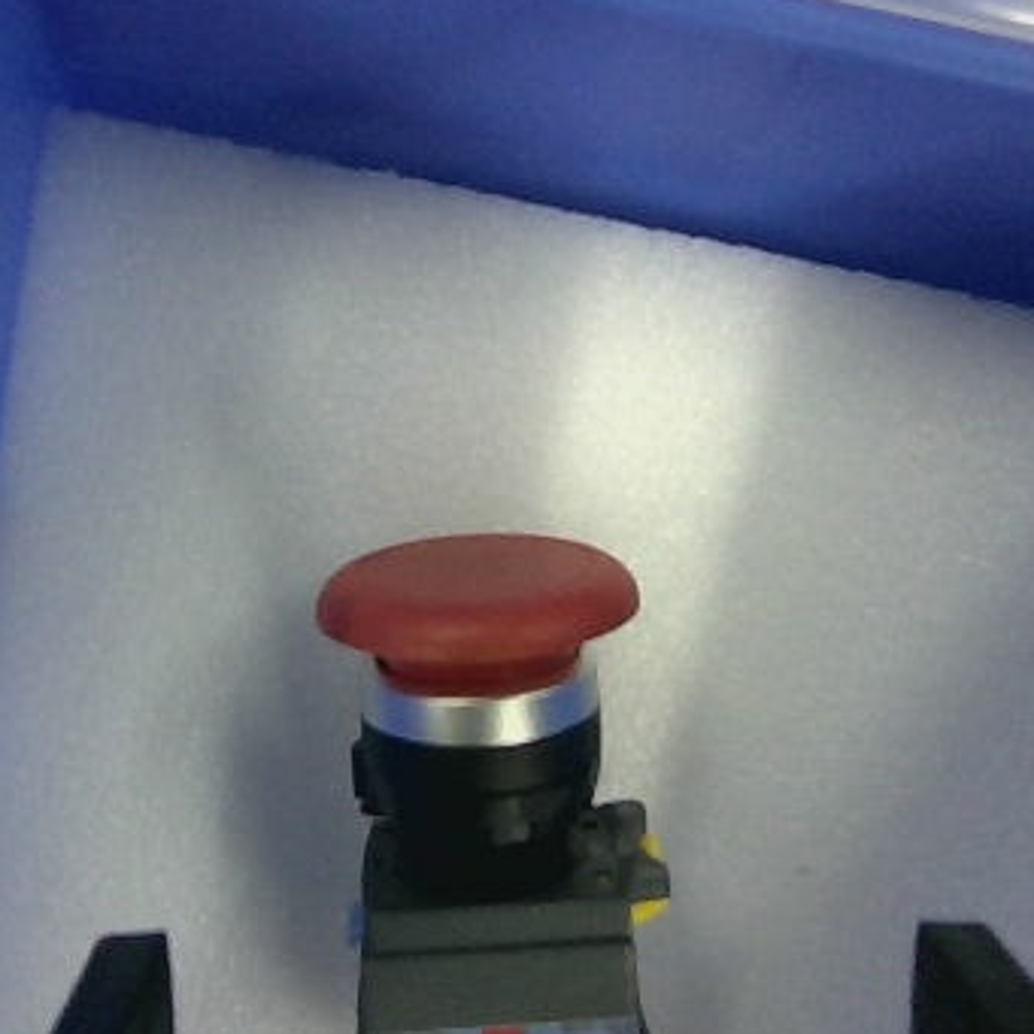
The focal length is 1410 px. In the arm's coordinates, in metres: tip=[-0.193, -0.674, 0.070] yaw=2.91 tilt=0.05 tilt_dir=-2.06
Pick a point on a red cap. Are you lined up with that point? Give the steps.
Red cap: pixel (465, 614)
Going straight down, the gripper lands at: (534, 961)
Gap right in the image: about -0.007 m
Gap up in the image: about 0.042 m
Image right, in the arm's axes = (cos(yaw), sin(yaw)) = (cos(2.91), sin(2.91)) = (-0.973, 0.230)
Image up, in the arm's axes = (-sin(yaw), cos(yaw)) = (-0.230, -0.973)
Move = gap right * image right + gap up * image up = -0.007 * (-0.973, 0.230) + 0.042 * (-0.230, -0.973) = (-0.003, -0.042) m
Target = tip + move = (-0.193, -0.674) + (-0.003, -0.042) = (-0.196, -0.716) m
Distance to move = sqrt((-0.003)^2 + (-0.042)^2) = 0.042 m
Lined up (within 0.02 m)? 0.042 >= 0.02, so no
